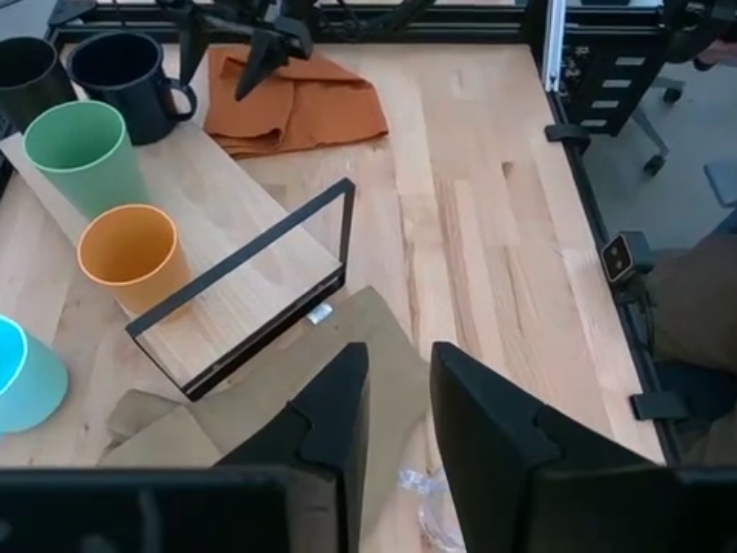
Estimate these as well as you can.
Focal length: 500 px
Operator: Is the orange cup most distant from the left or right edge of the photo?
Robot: Right
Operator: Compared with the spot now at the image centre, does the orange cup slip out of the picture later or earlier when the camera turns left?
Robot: Later
